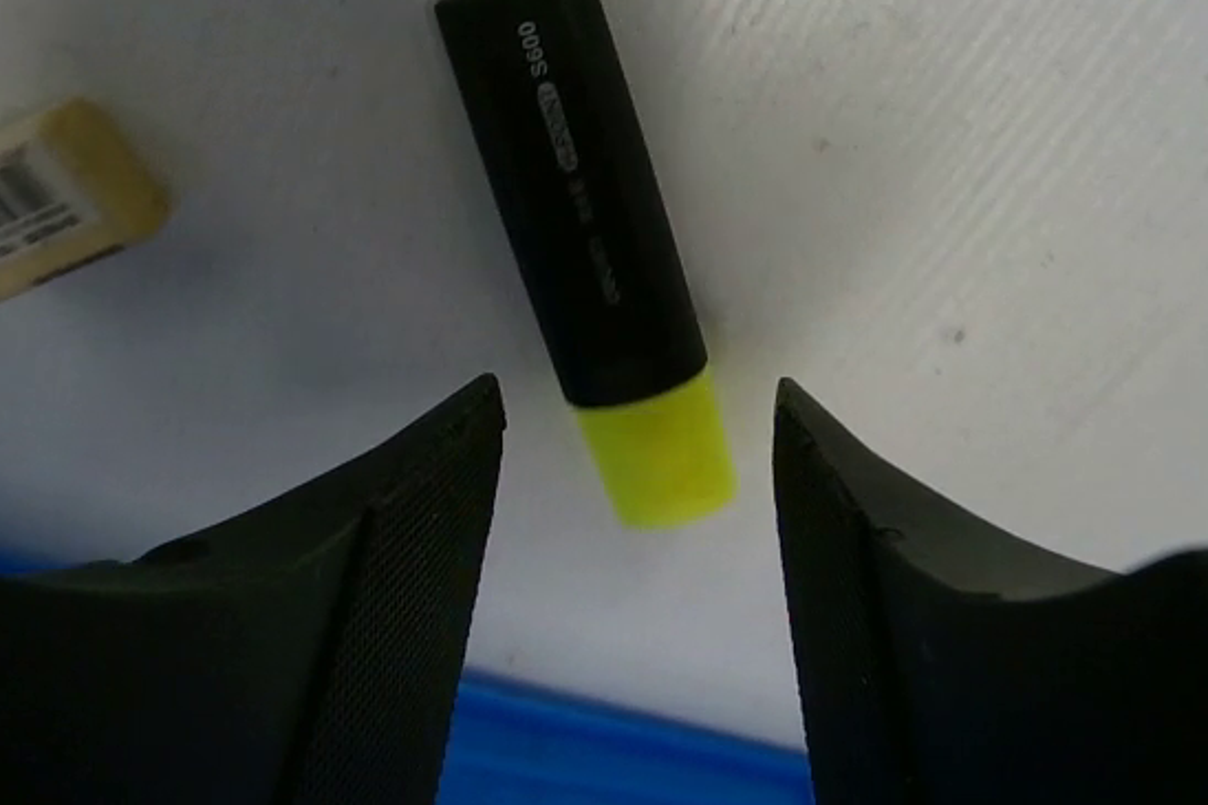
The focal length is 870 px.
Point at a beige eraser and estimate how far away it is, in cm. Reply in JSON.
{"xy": [60, 192], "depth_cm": 12.6}
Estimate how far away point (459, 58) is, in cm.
12.9
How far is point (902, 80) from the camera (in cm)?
14.8
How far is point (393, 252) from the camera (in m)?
0.152
